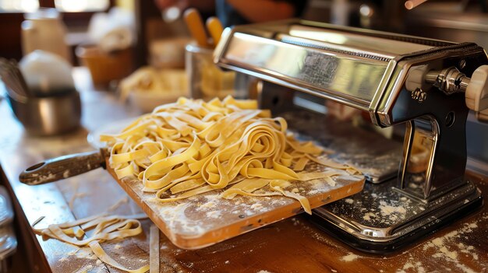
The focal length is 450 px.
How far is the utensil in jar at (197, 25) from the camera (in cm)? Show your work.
Opposite edges: (189, 8), (204, 47)
Actual size ≈ 12.8 cm
Size in the image = √((204 − 189)² + (47 − 8)²) = 42 px
Distance from the camera = focal length × actual size / size in the image = 450 × 12.8 / 42 = 137.1 cm
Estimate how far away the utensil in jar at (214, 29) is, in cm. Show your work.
Opposite edges: (208, 18), (218, 42)
Actual size ≈ 7.7 cm
Size in the image = √((218 − 208)² + (42 − 18)²) = 26 px
Distance from the camera = focal length × actual size / size in the image = 450 × 7.7 / 26 = 133.3 cm
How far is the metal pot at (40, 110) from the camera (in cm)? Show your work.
Opposite edges: (12, 112), (81, 106)
Actual size ≈ 19.7 cm
Size in the image = √((81 − 12)² + (112 − 106)²) = 69 px
Distance from the camera = focal length × actual size / size in the image = 450 × 19.7 / 69 = 128.5 cm
